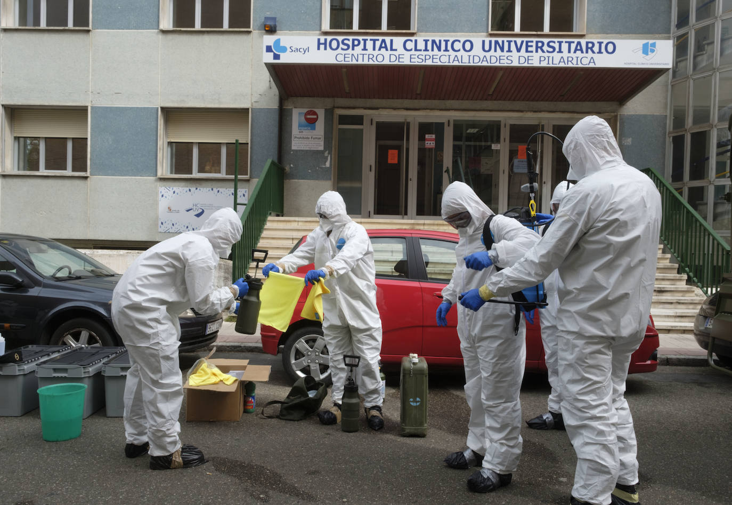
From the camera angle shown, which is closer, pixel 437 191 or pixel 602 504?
pixel 602 504

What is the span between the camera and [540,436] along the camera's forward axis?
4.53 metres

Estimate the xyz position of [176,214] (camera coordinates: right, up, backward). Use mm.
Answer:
(-4137, 838, -12633)

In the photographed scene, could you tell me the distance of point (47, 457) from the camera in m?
3.92

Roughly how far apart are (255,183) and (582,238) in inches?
406

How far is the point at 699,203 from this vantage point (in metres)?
11.7

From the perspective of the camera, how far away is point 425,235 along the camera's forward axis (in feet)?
19.9

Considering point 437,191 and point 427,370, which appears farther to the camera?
point 437,191

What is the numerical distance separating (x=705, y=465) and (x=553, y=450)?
99cm

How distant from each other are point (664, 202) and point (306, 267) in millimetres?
8312

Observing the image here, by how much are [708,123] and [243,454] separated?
11437 mm

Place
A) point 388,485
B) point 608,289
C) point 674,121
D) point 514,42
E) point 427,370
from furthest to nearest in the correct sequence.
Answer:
point 674,121, point 514,42, point 427,370, point 388,485, point 608,289

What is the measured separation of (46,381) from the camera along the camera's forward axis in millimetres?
4688

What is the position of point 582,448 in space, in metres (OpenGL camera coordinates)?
(1.09, -0.99, -2.91)

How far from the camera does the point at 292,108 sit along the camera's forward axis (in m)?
12.8

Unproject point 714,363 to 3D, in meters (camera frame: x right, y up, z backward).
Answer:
(3.45, -1.10, -5.72)

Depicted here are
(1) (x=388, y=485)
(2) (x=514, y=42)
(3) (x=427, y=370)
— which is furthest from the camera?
(2) (x=514, y=42)

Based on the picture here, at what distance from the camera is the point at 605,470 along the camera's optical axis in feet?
9.39

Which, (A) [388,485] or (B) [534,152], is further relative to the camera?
(B) [534,152]

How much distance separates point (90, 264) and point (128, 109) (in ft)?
21.9

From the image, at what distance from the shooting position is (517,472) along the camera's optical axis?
3754 millimetres

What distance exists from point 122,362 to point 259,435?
1.39m

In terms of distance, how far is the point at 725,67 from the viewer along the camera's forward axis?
11.1 m
